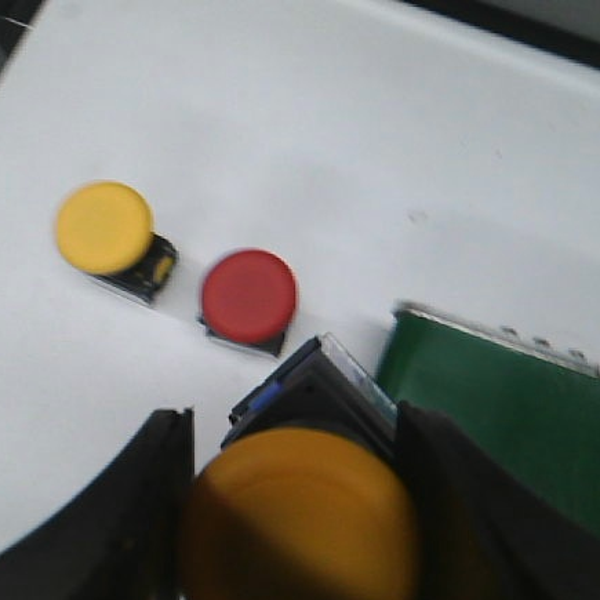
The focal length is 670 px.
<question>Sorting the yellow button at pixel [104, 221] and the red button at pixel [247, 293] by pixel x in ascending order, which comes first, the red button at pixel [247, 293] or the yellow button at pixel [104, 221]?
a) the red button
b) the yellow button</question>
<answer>b) the yellow button</answer>
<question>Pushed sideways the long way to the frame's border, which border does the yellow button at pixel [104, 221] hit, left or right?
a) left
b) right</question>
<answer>b) right</answer>
